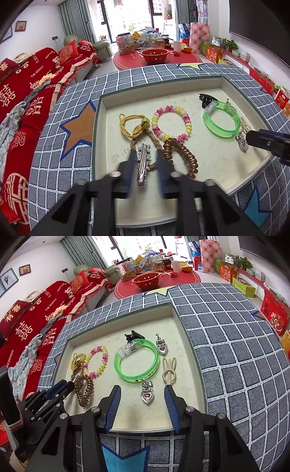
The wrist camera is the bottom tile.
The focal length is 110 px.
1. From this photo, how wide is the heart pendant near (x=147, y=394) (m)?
0.016 meters
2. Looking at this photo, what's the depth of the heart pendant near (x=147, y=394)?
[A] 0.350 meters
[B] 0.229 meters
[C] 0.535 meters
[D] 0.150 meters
D
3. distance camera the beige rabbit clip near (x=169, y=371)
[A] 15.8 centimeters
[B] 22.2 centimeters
A
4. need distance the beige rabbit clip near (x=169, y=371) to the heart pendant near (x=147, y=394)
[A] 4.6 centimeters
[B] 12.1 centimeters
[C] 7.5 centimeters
A
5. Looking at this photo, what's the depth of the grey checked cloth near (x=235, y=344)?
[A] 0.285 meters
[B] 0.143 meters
B
